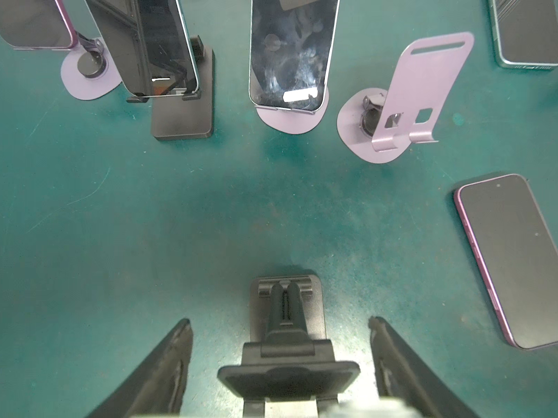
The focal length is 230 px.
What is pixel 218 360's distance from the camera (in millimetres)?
226

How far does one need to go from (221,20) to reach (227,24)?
0.036ft

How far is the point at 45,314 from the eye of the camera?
0.238m

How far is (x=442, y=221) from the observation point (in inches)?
9.62

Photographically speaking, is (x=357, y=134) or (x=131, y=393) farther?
(x=357, y=134)

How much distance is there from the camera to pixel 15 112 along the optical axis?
28.3 centimetres

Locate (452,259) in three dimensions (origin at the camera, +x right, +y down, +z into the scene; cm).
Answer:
(17.3, 4.7, 23.7)

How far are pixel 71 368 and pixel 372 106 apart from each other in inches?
15.43

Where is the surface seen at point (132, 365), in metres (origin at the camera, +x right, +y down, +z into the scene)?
(-0.139, 0.139, 0.227)

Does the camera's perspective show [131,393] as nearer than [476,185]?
Yes

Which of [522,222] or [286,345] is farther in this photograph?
[522,222]

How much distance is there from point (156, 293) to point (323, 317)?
0.544 ft

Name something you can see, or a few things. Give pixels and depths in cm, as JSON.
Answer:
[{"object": "empty lilac stand", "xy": [417, 90], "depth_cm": 18.7}]

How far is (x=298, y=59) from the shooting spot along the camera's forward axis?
19.8 centimetres

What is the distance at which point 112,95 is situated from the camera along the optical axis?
0.283 meters

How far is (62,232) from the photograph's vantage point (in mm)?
253

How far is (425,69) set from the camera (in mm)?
174

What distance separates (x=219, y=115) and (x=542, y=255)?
1.171 ft
